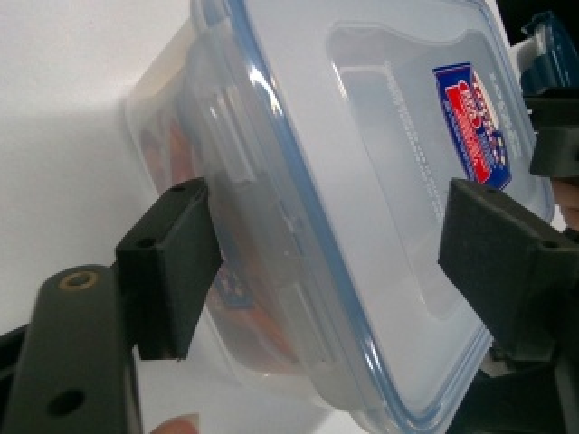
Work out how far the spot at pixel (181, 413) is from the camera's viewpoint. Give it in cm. The depth is 11.9 cm.
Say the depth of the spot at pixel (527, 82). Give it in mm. The spot at pixel (527, 82) sits about 352 mm away.
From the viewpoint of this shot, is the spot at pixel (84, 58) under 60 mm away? No.
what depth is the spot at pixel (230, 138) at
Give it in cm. That's 8.9 cm.
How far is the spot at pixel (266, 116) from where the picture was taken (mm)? About 84 mm.
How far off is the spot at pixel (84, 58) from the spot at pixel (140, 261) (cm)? 8.6 cm
